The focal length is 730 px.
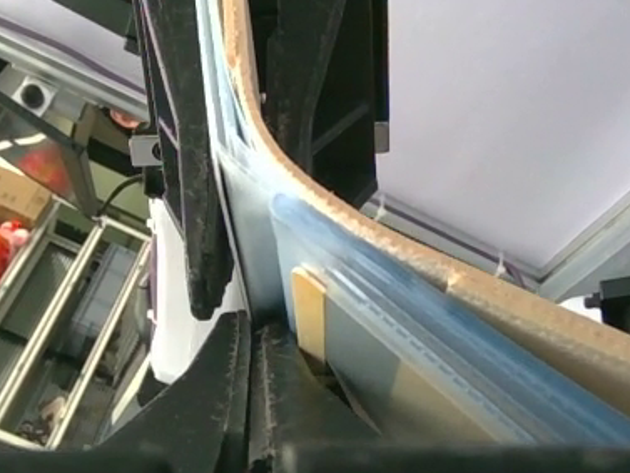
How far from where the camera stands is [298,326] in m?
0.123

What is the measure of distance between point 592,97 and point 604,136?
1.78 inches

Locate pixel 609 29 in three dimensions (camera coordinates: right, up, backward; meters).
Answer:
(0.241, 0.171, -0.612)

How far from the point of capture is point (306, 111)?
15.9 centimetres

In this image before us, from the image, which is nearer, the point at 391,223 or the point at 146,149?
the point at 146,149

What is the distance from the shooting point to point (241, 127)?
12.0 centimetres

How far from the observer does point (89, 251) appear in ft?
13.821

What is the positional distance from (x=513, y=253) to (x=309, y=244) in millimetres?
735

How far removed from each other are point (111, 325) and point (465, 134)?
3.626 metres

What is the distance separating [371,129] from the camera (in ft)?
0.666

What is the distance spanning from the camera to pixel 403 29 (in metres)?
0.641

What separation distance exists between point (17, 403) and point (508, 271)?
11.672ft

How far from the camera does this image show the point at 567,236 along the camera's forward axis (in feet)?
2.563

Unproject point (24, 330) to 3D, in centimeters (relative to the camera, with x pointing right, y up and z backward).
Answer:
(-166.4, -53.5, -401.3)

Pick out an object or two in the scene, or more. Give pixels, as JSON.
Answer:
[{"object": "clear sleeves", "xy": [350, 315]}]

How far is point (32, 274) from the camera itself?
4.187 m

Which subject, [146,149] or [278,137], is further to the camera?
[146,149]

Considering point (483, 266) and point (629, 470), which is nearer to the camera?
point (629, 470)
